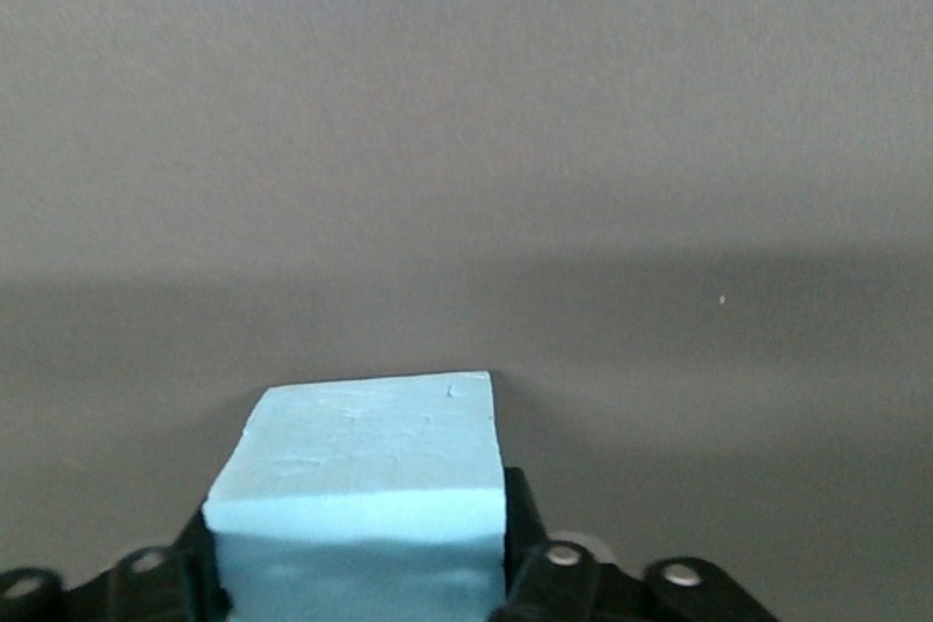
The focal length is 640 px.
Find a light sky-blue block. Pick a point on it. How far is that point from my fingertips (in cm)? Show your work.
Where the fingertips would meet: at (375, 525), depth ≈ 16.4 cm
Light sky-blue block: at (353, 508), depth ≈ 12.4 cm
Ahead = object depth - fingertip depth = 12.4 - 16.4 = -4.0 cm
Right of the fingertips ≈ -0.2 cm
Down from the fingertips ≈ -1.9 cm
Total distance = √(ahead² + right² + down²) = √((-4.0)² + (-0.2)² + (-1.9)²) = 4.4 cm
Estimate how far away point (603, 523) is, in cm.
18.4
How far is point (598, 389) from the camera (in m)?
0.174
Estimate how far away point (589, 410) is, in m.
0.176
